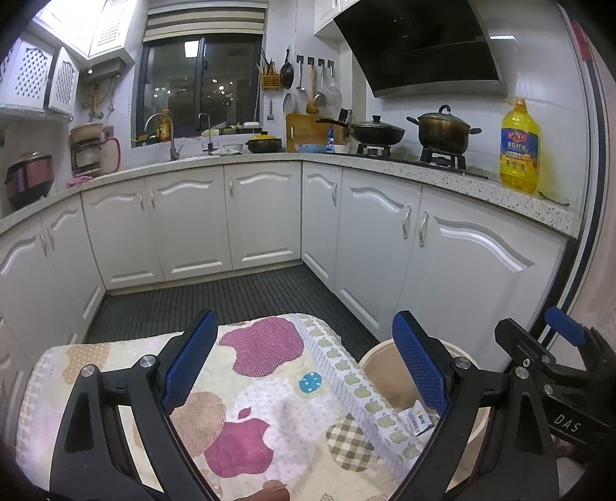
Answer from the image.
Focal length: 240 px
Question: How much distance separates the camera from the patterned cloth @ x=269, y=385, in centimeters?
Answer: 27.2 cm

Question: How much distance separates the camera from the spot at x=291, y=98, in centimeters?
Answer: 145.0 cm

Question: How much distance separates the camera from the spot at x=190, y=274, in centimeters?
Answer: 135.7 cm

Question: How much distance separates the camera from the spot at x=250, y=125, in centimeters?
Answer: 166.8 cm

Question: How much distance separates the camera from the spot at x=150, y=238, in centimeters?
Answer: 117.5 cm

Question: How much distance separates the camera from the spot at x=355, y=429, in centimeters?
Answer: 21.0 cm

